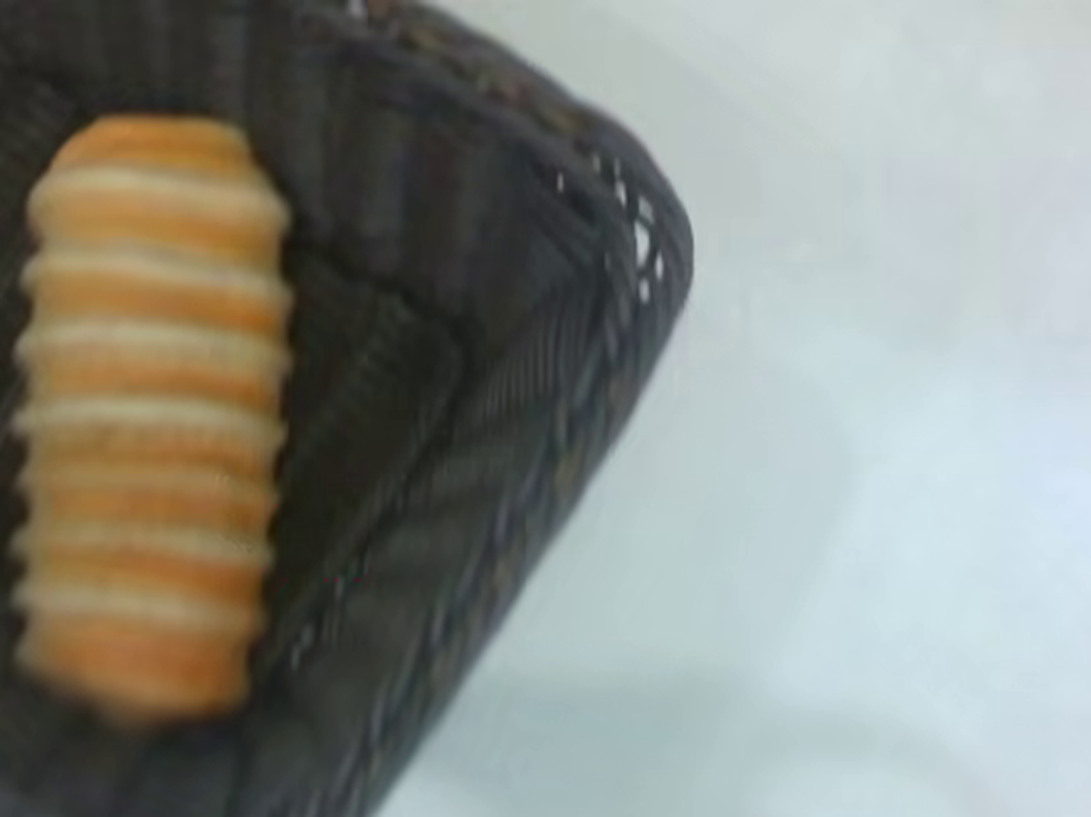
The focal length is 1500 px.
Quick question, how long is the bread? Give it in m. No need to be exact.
0.14

